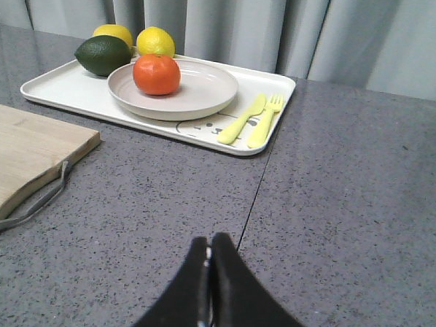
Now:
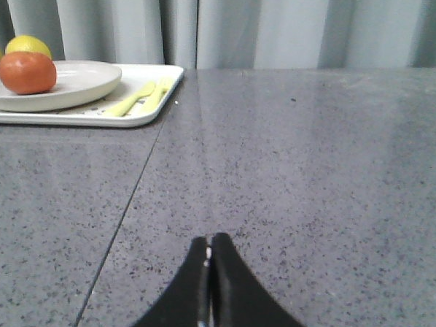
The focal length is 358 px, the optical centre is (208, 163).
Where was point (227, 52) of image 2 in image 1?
[344, 66]
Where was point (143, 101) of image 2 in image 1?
[253, 123]
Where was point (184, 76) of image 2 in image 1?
[295, 89]
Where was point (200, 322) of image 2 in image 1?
on the gripper
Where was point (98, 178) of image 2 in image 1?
[211, 216]
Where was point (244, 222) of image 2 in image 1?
[336, 306]
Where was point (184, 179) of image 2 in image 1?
[285, 236]
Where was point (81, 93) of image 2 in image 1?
[201, 110]
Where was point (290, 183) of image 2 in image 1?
[386, 268]
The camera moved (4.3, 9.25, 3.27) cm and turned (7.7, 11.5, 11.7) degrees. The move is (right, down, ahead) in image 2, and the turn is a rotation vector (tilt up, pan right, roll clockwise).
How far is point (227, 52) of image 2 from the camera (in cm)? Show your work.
In image 1: (344, 66)
Lens distortion: small
With the camera's turn undone = (344, 66) rotated by (-7.7, -11.5, -11.7) degrees = (249, 103)
Shift in y = 103 - 52 = 51 px
Pixels from centre = 103 - 163 = -60 px
Depth = (focal length * move down - pixels from centre * move ahead) / shift = (358 * 9.25 - (-60) * 3.27) / 51 = (3311.5 - (-196.2)) / 51 = 3507.7 / 51 = 68.8 cm
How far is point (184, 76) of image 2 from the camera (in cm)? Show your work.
In image 1: (295, 89)
Lens distortion: small
With the camera's turn undone = (295, 89) rotated by (-7.7, -11.5, -11.7) degrees = (210, 131)
Shift in y = 131 - 76 = 55 px
Pixels from centre = 131 - 163 = -32 px
Depth = (focal length * move down - pixels from centre * move ahead) / shift = (358 * 9.25 - (-32) * 3.27) / 55 = (3311.5 - (-104.64)) / 55 = 3416.14 / 55 = 62.1 cm
